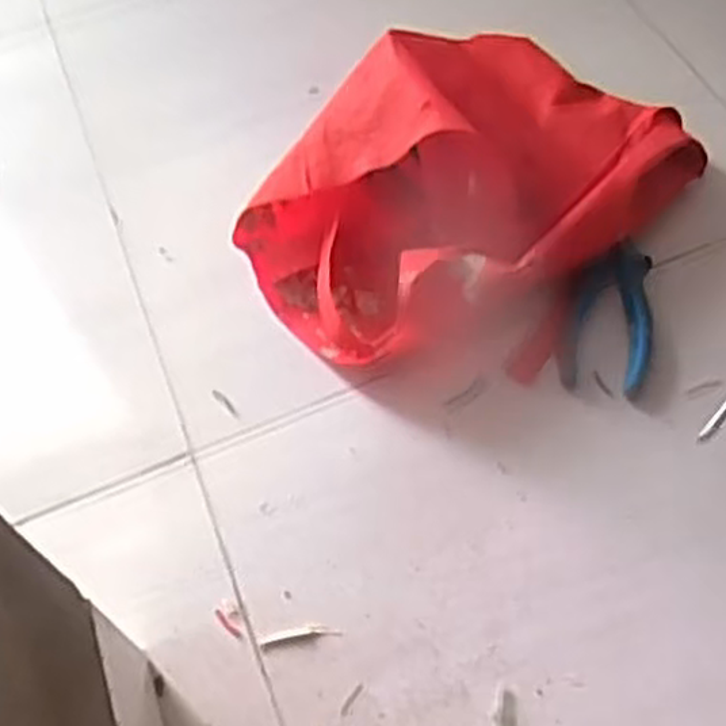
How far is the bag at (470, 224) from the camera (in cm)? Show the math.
Edges: (304, 347), (576, 76)
Physical size: about 28.1 cm
Apparent size = sqrt((576 - 304)^2 + (347 - 76)^2) = 384 px
Focal length: about 990 px
Depth = focal length * physical size / apparent size = 990 * 28.1 / 384 = 72.4 cm
